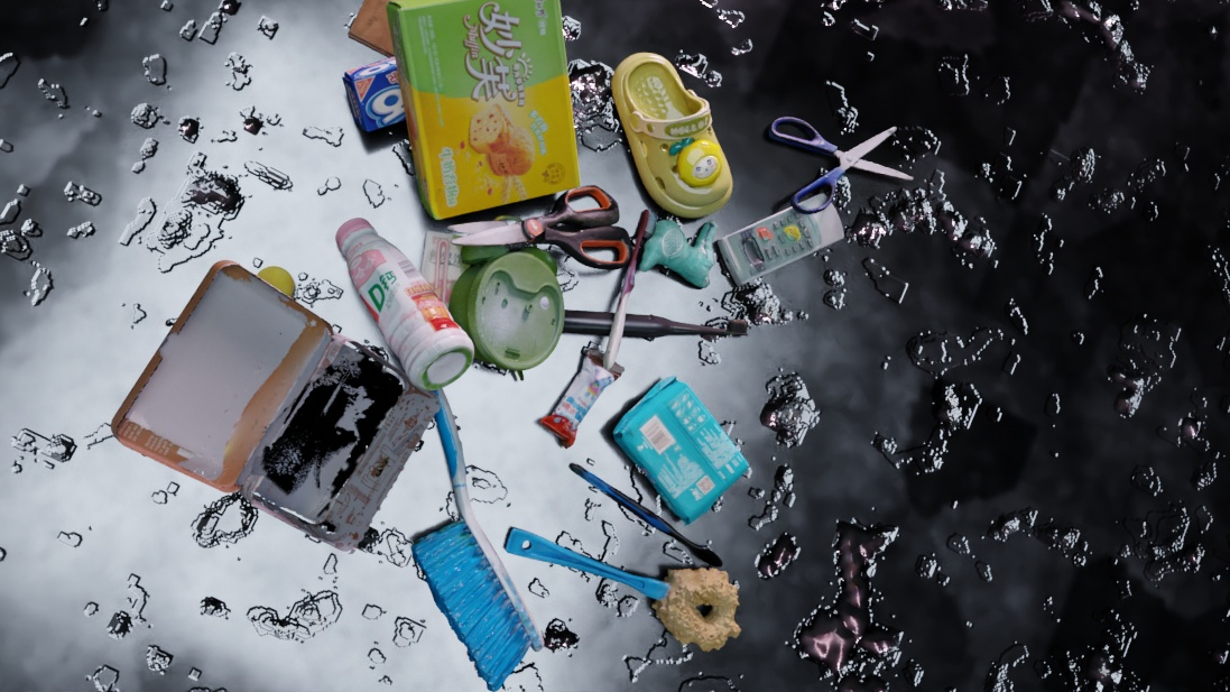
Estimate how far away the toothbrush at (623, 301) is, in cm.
106.9
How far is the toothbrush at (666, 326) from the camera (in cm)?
108.0
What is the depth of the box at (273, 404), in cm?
93.4
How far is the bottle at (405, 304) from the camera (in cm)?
99.4
